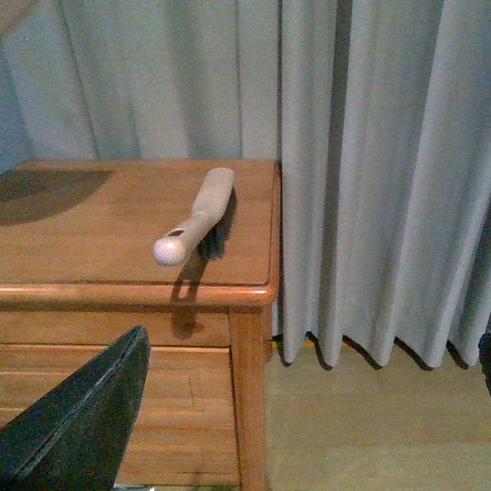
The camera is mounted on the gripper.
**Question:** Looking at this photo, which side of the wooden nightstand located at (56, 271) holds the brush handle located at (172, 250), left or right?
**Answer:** right

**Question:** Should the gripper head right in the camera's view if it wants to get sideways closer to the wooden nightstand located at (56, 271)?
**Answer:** no

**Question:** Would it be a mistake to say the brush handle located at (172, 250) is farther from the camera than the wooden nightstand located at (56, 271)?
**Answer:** yes

